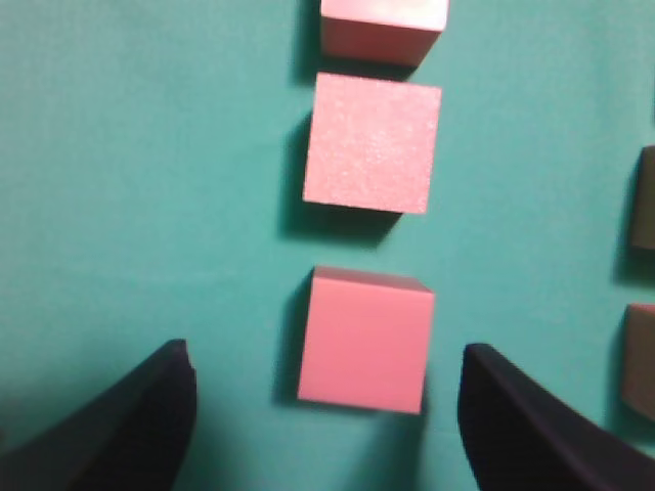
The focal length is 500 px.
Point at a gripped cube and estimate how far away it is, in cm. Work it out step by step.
Pixel: (369, 321)
Opposite edges: (306, 332), (428, 348)
Size in pixels = √((428 − 306)² + (348 − 332)²) = 123 px
Physical size ≈ 2.9 cm
Distance = focal length × physical size / size in pixels = 500 × 2.9 / 123 = 11.8 cm
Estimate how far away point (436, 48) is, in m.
0.147
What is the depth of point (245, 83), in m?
0.146
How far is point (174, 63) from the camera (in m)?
0.145
